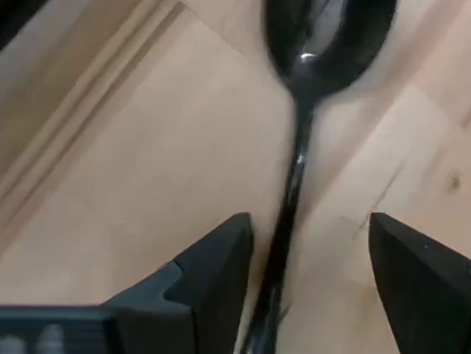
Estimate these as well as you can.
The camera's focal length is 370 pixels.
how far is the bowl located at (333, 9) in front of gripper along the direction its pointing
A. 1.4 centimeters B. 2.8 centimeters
A. 1.4 centimeters
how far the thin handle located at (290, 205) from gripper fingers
1.3 centimeters
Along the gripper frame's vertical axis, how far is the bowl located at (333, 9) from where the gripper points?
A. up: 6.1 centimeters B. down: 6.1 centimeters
A. up: 6.1 centimeters
